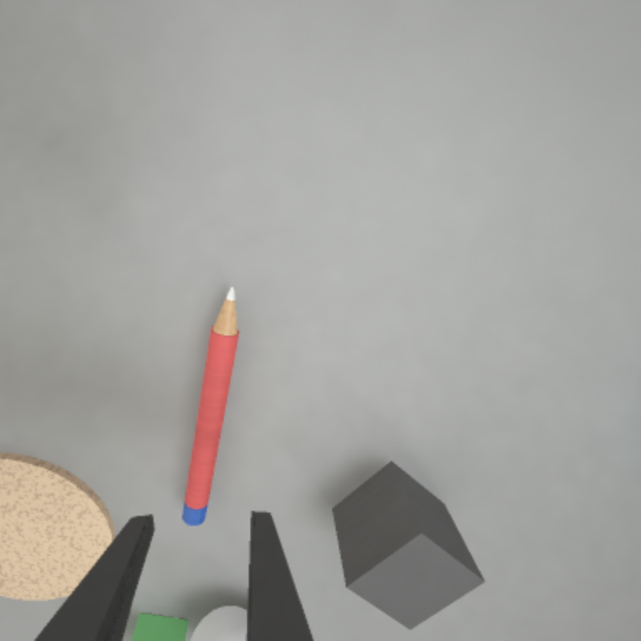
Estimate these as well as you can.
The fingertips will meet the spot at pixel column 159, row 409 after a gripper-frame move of 2.5 cm to the left, 0.7 cm up and 5.1 cm forward.
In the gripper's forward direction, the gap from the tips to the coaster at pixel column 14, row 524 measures 5.0 cm.
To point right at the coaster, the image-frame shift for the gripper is down.
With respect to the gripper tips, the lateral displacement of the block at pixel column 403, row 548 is 6.9 cm to the right.
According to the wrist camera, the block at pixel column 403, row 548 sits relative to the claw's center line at 2.9 cm down.
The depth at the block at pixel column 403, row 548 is 14.2 cm.
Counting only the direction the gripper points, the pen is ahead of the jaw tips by 4.0 cm.
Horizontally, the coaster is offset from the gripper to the left.
